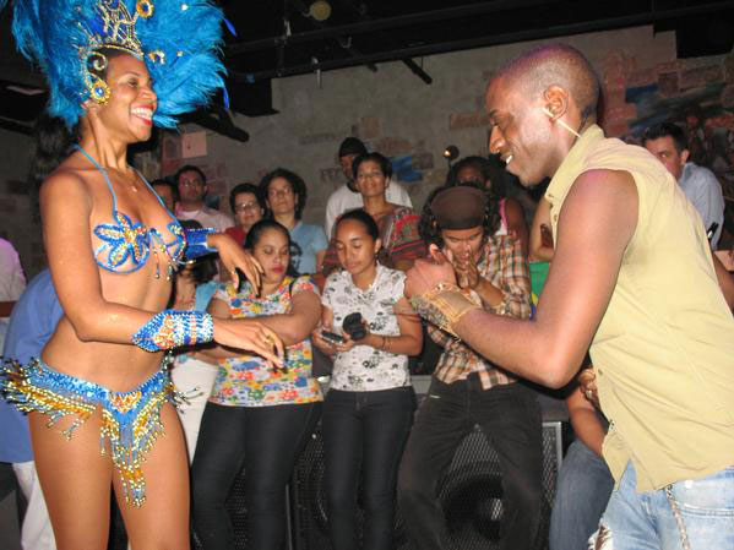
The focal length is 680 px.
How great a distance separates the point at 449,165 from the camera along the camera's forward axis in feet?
27.5

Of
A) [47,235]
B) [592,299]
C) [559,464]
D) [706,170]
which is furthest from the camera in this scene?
[706,170]

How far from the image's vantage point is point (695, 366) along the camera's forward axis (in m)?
1.43

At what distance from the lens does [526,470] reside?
309cm

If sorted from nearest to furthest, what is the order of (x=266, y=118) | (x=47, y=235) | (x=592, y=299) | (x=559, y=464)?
(x=592, y=299) → (x=47, y=235) → (x=559, y=464) → (x=266, y=118)

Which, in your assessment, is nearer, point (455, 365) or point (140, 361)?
point (140, 361)

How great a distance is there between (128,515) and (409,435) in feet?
5.15

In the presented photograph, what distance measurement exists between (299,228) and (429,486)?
2.44 meters

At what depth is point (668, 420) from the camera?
146 centimetres

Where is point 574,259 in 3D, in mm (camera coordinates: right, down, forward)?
(417, -32, 1364)

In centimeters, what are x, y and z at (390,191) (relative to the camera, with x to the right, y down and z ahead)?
(19, -69, 563)

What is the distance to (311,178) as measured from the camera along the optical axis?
29.8 feet

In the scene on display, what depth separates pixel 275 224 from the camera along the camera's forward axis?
12.8 ft

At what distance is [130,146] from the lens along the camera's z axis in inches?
108

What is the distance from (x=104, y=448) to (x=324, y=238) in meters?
3.14

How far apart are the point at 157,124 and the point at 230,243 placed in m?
0.54

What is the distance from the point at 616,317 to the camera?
1.48 meters

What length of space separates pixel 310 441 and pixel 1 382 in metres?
1.80

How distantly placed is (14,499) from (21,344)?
1.16 metres

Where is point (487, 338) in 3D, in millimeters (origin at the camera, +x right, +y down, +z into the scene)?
(272, 144, 1533)

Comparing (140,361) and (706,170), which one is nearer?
(140,361)

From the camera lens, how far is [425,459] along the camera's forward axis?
3.22 meters

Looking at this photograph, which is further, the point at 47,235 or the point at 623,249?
the point at 47,235
